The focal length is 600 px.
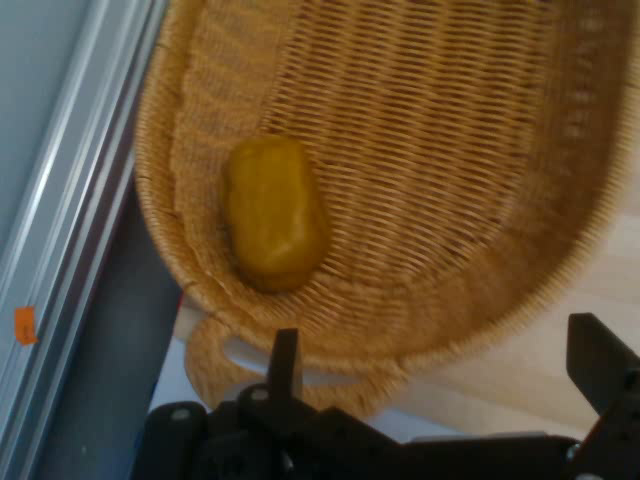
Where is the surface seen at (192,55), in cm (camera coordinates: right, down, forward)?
(-7.8, -11.2, 37.1)

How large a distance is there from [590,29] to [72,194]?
0.40 metres

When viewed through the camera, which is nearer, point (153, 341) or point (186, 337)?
point (186, 337)

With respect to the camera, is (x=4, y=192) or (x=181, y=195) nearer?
(x=181, y=195)

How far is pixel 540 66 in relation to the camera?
35.8 centimetres

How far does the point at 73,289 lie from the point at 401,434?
302mm

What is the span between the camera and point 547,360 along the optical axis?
1.097 feet

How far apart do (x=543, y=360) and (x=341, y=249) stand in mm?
129

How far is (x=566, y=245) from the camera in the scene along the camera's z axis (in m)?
0.30

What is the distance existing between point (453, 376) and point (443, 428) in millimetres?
29

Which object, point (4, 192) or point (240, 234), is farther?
point (4, 192)

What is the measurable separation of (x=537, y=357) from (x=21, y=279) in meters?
0.40

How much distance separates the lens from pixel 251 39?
0.40 meters

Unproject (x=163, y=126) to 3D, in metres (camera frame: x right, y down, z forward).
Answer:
(-0.092, -0.066, 0.355)

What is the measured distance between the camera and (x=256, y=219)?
0.34 meters

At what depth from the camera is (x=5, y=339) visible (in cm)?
48.8

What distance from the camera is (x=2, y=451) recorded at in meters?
0.47

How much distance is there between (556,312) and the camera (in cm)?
33.8

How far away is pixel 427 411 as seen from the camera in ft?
1.13

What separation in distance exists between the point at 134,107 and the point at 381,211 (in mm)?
274

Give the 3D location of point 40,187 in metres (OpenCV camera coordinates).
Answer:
(-0.235, -0.043, 0.511)
